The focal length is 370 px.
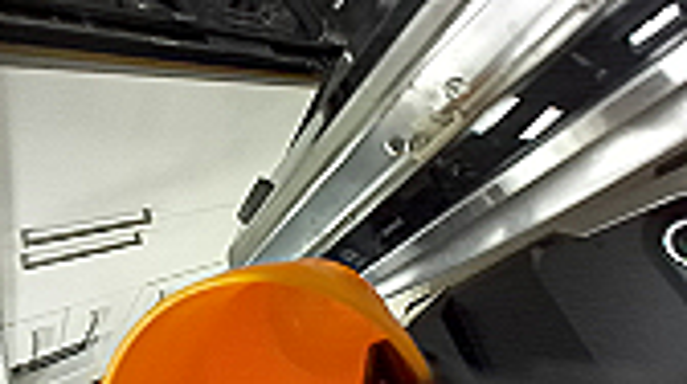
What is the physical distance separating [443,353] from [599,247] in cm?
31.6

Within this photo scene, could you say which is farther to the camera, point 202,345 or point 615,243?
point 615,243

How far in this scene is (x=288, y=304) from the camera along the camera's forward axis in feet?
0.47

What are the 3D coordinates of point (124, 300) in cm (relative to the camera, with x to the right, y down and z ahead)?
(-70.4, 35.1, 119.2)

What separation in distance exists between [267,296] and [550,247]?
48.5cm

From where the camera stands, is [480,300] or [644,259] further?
[480,300]

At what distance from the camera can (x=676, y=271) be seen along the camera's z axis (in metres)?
0.40

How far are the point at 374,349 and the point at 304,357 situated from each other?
0.204 ft

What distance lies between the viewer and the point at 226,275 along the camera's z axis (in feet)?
0.35

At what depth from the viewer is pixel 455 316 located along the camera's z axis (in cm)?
66.7

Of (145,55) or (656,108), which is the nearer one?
(656,108)

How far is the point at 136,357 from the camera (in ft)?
0.36

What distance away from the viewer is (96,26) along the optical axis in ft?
1.57

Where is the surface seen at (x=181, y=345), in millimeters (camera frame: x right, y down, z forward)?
(-53, 51, 122)

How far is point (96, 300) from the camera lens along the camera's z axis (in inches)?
41.76

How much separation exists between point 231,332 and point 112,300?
4.018 ft

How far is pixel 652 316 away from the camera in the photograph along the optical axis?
422 mm
